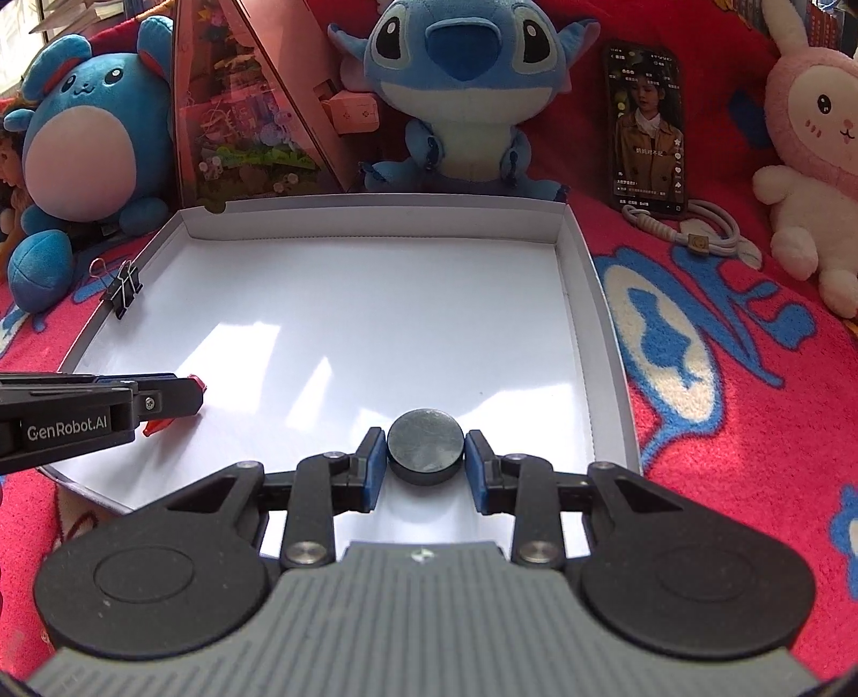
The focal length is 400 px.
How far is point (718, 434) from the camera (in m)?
0.17
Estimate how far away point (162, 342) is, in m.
0.22
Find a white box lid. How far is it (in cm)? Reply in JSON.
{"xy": [601, 301], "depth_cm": 18.6}
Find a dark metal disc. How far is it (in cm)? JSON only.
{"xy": [424, 445], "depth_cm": 14.9}
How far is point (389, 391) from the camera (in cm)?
19.4
